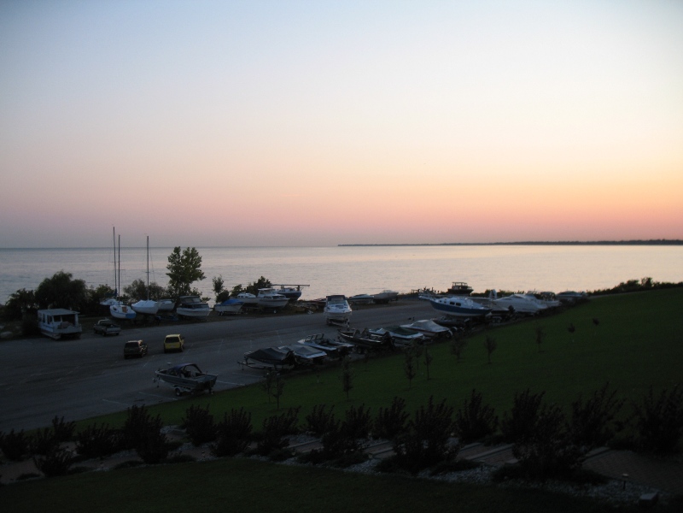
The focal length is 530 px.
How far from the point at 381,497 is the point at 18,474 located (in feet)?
30.7

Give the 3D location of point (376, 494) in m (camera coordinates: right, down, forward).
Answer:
(0.55, 3.69, 8.22)

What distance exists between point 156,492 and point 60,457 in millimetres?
3942

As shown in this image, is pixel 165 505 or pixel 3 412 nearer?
pixel 165 505

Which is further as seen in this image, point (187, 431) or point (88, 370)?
point (88, 370)

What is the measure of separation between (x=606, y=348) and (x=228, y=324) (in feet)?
102

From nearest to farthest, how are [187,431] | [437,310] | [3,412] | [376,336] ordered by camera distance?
1. [187,431]
2. [3,412]
3. [376,336]
4. [437,310]

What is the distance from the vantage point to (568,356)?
19391 mm

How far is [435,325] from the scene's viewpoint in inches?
1325

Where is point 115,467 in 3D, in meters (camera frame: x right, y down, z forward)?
(-5.19, 4.83, 12.16)

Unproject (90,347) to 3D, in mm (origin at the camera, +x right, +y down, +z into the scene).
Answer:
(-16185, 5853, 34094)

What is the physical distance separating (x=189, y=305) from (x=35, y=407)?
2736 cm

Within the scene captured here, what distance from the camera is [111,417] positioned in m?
18.2

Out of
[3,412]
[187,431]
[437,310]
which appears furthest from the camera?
[437,310]

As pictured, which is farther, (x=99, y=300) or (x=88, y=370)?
(x=99, y=300)

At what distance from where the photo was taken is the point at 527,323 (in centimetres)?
3475

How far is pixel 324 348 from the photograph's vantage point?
27.7 metres

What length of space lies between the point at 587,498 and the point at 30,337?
4108 centimetres

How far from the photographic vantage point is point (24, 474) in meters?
12.1

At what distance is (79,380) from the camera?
2522cm

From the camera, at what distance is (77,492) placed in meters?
10.2

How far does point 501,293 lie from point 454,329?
25885 mm

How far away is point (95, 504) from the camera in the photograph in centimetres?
927
